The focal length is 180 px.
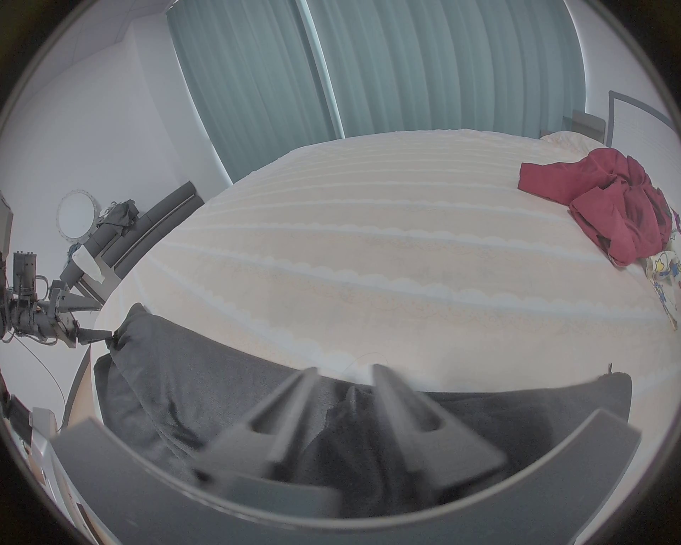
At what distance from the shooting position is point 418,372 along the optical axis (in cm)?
10.3

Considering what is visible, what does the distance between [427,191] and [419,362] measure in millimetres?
259

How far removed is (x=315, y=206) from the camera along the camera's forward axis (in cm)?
30.9

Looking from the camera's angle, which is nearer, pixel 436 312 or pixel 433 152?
pixel 436 312

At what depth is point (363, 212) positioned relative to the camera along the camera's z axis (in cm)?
25.5

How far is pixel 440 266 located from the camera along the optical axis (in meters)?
0.156

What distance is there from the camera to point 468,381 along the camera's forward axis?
89mm

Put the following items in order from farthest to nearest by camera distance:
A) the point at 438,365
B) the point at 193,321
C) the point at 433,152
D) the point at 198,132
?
the point at 198,132
the point at 433,152
the point at 193,321
the point at 438,365

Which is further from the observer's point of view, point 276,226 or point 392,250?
point 276,226

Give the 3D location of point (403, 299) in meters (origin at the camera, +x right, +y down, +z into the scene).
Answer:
(0.051, 0.021, 0.143)

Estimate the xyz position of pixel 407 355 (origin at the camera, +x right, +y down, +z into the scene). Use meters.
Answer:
(0.045, 0.055, 0.112)

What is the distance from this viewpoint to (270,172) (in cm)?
69.9

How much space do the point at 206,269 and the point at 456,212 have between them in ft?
1.241

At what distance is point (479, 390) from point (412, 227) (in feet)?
0.572

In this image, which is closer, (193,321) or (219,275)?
(193,321)

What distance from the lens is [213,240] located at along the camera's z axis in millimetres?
336

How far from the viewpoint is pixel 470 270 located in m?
0.143

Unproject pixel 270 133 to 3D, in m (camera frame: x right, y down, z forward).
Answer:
(-0.635, -1.267, 1.370)

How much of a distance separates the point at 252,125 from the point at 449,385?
211.3 cm

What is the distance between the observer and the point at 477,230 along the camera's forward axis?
175 millimetres

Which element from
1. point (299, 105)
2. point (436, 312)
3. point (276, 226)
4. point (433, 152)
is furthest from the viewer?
point (299, 105)

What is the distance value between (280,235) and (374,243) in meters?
0.148

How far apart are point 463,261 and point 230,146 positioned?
2.375m
